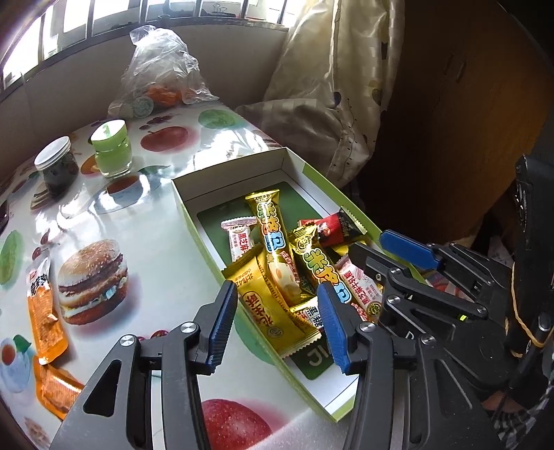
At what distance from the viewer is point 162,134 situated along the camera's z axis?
0.966 feet

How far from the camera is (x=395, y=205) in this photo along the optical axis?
0.81 meters

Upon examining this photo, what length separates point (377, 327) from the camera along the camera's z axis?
74mm

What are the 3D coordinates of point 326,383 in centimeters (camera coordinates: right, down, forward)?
(4.0, 11.7, 13.1)

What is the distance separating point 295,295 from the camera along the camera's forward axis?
0.15 meters

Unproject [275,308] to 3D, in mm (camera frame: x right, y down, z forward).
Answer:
(0, 50, 134)

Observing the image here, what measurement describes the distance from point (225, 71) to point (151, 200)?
0.50 meters

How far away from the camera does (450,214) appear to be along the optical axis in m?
0.62

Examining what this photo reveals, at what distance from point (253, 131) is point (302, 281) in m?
0.27

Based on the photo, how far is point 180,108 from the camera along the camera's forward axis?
0.36m

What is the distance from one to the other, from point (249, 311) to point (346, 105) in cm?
54.4

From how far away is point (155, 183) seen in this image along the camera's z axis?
22.6 centimetres

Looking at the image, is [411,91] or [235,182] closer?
[235,182]

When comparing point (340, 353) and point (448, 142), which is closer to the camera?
point (340, 353)

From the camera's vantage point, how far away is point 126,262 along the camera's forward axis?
0.16m

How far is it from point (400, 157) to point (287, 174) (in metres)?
0.69

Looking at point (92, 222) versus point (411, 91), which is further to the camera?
point (411, 91)
